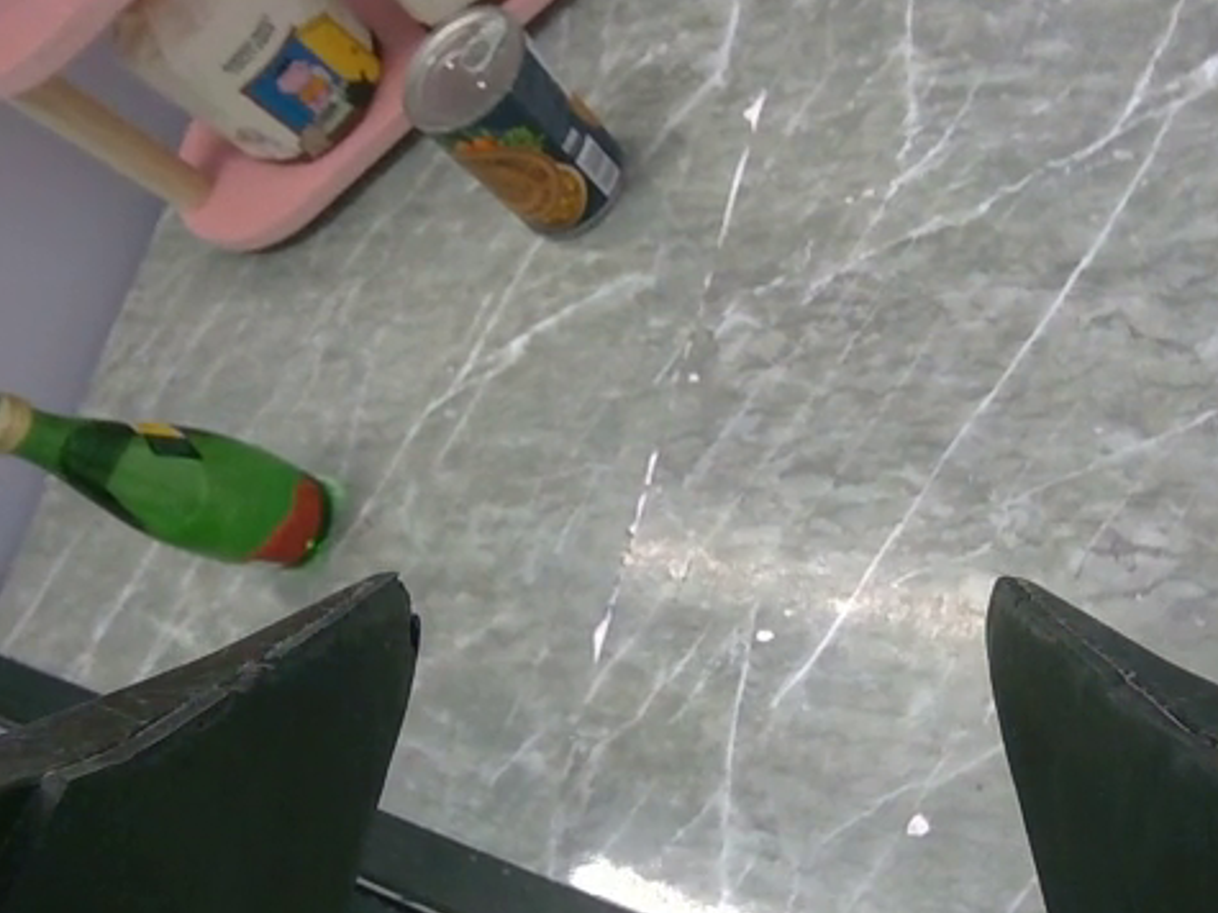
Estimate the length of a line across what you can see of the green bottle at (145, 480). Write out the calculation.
True size ~ 5.3 cm
Opposite edges: (131, 523), (163, 426)
Apparent size = sqrt((163 - 131)**2 + (523 - 426)**2) = 102 px
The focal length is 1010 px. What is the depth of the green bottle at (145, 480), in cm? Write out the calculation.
Depth = focal length * true size / apparent size = 1010 * 5.3 / 102 = 52.5 cm
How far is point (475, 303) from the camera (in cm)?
60.7
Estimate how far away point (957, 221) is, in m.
0.490
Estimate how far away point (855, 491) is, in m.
0.467
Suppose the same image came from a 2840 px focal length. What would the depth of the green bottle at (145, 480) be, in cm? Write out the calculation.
Depth = focal length * true size / apparent size = 2840 * 5.3 / 102 = 147.6 cm
